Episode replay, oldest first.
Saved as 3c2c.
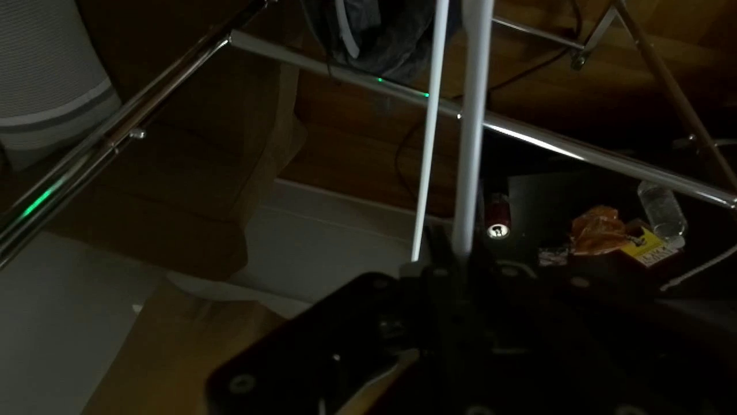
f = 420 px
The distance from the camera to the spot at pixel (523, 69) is 131.6 cm.
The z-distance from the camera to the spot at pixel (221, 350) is 114.9 cm.
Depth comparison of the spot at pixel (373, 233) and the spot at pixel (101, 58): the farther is the spot at pixel (373, 233).
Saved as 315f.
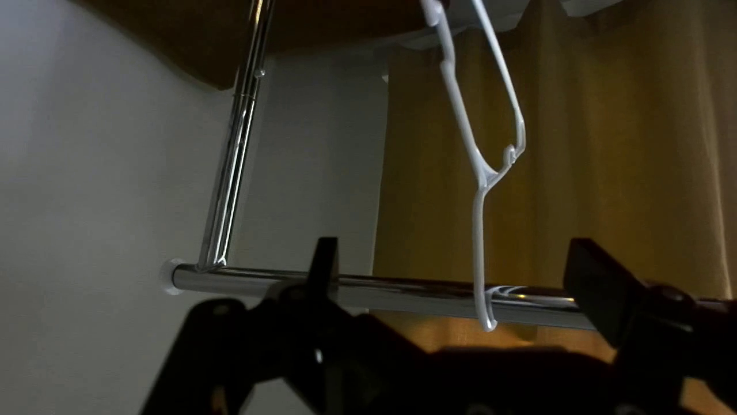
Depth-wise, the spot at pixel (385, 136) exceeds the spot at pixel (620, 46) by 27.6 cm.
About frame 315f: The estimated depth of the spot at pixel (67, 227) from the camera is 106.9 cm.
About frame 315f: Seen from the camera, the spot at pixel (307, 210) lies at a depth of 153.6 cm.
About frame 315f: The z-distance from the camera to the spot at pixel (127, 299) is 119.7 cm.
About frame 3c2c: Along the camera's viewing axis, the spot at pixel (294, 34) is 102.1 cm out.
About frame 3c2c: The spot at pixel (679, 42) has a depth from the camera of 119.6 cm.
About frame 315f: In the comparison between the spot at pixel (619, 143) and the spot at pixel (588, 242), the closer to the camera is the spot at pixel (588, 242).
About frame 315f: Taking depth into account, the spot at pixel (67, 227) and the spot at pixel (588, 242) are 124.9 cm apart.
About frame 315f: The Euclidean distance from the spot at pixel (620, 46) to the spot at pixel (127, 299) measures 152.0 cm.
